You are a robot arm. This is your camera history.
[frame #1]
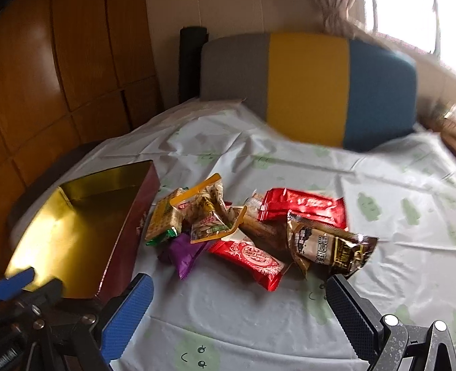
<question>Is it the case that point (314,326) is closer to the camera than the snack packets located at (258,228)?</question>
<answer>Yes.</answer>
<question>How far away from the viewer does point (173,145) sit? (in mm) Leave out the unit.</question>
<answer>506</answer>
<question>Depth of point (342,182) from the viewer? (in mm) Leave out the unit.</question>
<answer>341</answer>
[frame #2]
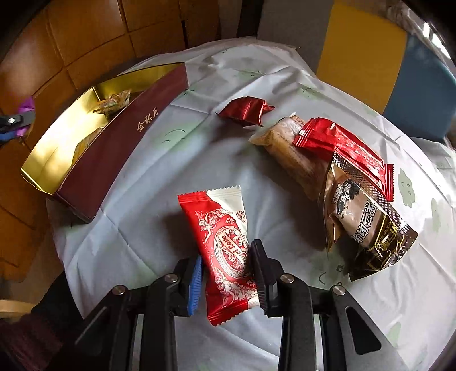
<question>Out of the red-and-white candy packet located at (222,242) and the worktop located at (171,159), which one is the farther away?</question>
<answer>worktop</answer>
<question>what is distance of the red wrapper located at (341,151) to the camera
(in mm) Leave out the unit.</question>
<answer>126</answer>
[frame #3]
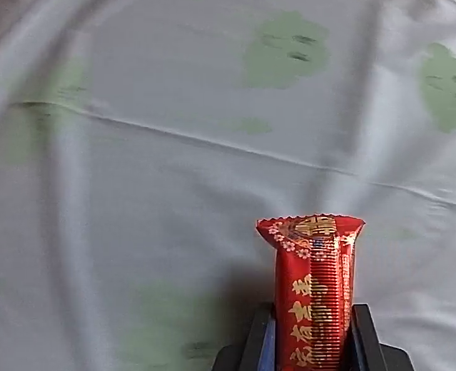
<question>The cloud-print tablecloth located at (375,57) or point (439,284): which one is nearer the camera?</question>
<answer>point (439,284)</answer>
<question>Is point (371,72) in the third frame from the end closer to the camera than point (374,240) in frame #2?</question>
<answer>No.</answer>
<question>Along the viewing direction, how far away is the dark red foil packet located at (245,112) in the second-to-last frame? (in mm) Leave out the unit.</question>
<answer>178</answer>
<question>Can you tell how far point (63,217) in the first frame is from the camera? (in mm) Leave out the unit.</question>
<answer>356</answer>
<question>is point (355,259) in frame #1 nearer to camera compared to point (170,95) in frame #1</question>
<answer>Yes.</answer>
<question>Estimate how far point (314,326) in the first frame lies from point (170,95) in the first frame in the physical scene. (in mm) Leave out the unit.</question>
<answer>1619</answer>
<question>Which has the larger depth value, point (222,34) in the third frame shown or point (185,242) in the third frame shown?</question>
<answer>point (222,34) in the third frame shown</answer>
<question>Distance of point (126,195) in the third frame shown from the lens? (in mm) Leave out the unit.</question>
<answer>158</answer>
